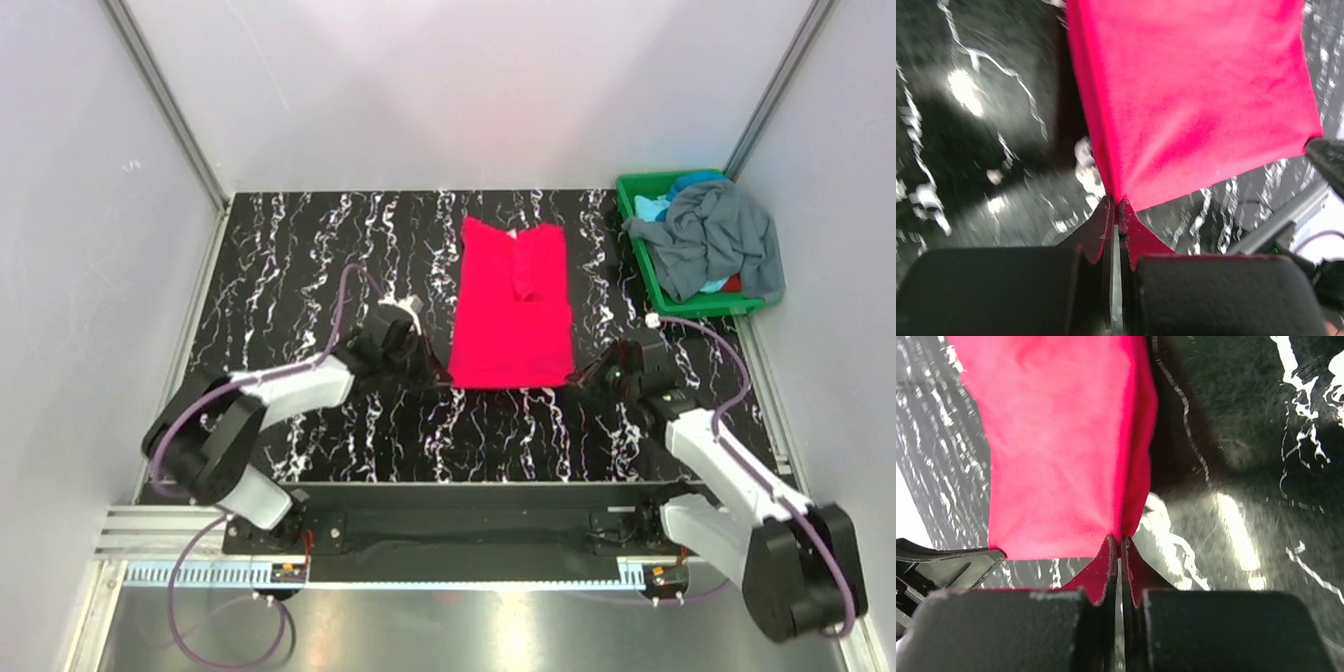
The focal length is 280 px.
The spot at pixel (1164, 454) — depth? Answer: 19.6 centimeters.
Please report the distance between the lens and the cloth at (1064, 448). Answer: 23.1 centimeters.
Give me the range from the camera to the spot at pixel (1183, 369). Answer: 16.9 centimeters.
